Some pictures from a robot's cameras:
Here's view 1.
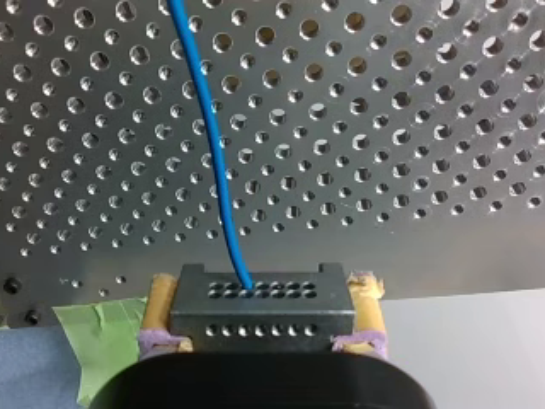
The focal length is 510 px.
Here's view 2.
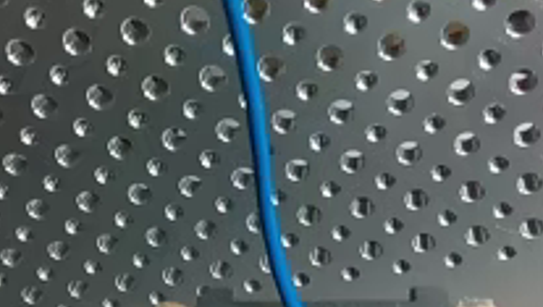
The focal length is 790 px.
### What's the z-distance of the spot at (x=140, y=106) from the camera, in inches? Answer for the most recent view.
approx. 10.7 inches

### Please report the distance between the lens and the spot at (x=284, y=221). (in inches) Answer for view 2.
approx. 11.5 inches

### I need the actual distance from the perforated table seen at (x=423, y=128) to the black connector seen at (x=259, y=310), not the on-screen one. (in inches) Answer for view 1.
approx. 7.5 inches

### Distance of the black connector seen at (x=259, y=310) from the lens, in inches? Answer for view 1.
approx. 3.8 inches

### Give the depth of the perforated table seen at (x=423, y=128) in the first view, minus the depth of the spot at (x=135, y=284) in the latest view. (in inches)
-2.2 inches

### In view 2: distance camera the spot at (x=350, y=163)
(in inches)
approx. 11.0 inches

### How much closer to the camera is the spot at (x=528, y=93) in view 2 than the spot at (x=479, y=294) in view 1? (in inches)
2.7 inches

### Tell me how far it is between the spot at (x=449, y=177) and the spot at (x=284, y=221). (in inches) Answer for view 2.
approx. 2.5 inches

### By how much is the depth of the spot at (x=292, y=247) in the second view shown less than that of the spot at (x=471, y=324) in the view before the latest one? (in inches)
2.1 inches

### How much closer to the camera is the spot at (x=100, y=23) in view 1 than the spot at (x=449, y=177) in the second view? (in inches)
1.7 inches

